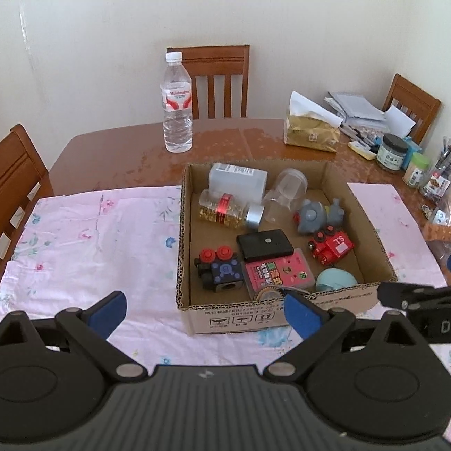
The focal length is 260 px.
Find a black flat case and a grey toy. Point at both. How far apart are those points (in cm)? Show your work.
Black flat case: pixel (265, 245), depth ≈ 33.0 cm
Grey toy: pixel (316, 216), depth ≈ 34.0 cm
Offset across the image ≈ 8.8 cm
Depth offset = 34.0 - 33.0 = 1.0 cm
Distance = √(offset across the image² + depth offset²) = √(8.8² + 1.0²) = 8.9 cm
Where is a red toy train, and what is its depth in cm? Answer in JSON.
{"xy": [332, 245], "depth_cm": 31.0}
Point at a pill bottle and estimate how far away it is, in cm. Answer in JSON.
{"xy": [229, 211], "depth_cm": 34.8}
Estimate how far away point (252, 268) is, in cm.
31.6
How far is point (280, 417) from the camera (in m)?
0.042
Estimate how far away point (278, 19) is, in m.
0.882
